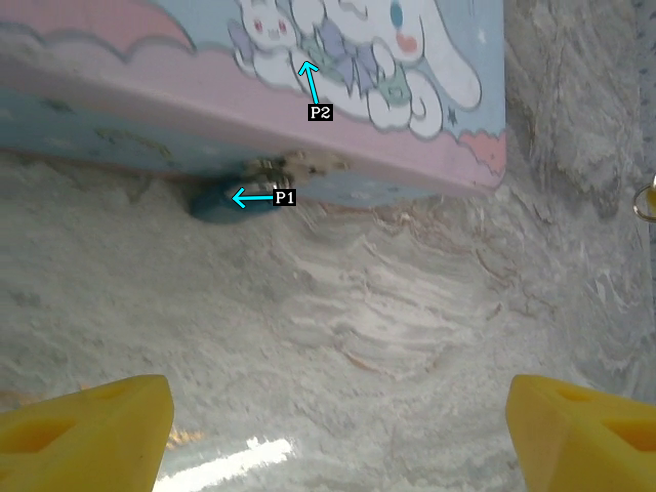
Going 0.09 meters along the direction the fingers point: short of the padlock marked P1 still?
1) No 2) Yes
1)
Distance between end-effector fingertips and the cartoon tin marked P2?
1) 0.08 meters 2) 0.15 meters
1)
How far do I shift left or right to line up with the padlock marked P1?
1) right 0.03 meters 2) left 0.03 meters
2)
